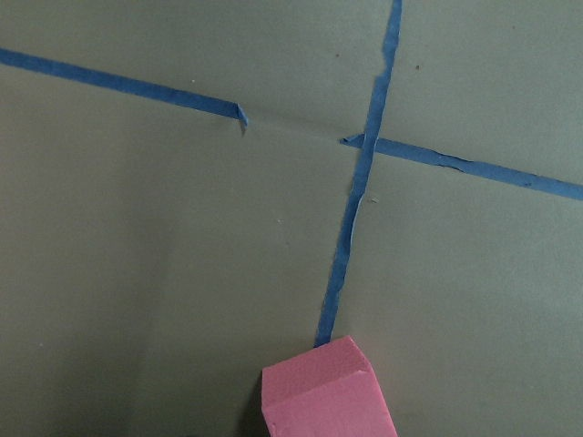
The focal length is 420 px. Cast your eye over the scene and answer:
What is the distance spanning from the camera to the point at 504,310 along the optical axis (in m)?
0.284

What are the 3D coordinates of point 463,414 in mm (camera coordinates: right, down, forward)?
(114, 132, 281)

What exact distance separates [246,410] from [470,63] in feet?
0.906

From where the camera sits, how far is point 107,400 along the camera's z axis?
0.269 metres

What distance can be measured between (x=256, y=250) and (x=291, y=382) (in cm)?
8.5

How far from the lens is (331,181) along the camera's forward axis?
0.280 m

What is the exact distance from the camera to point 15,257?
0.267 metres

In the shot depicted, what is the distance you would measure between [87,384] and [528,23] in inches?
14.99

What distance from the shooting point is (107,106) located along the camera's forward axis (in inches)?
10.73

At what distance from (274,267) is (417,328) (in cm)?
10.4

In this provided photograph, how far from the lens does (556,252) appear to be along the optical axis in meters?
0.287

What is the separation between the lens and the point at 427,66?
0.285 meters

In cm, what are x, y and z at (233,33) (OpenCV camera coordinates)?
(-3.9, -12.2, 27.8)

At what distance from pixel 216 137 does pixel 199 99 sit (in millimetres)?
27

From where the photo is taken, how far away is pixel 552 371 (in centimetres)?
28.6

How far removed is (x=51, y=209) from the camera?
269mm

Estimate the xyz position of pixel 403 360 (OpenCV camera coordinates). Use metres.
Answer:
(0.073, 0.096, 0.280)

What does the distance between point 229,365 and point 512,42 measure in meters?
0.290
